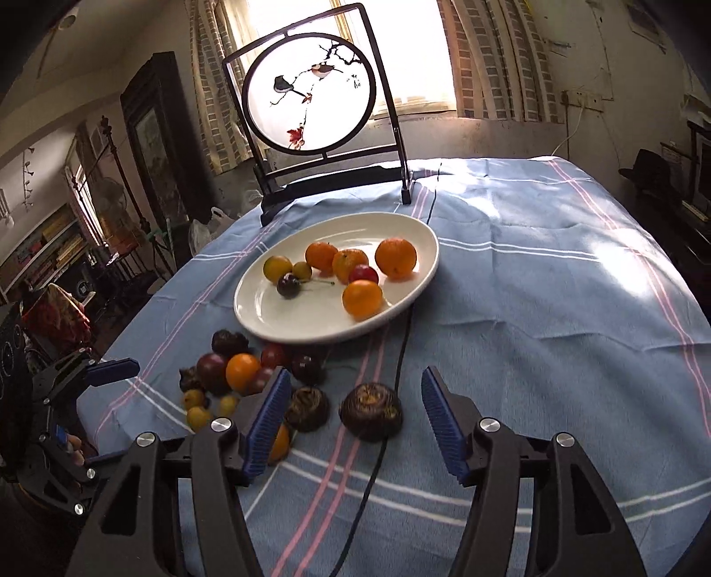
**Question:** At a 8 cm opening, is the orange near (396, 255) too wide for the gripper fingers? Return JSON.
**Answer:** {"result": false}

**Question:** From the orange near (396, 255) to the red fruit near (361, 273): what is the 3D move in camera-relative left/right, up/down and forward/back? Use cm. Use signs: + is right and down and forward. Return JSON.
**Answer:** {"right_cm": -4, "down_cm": 2, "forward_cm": 0}

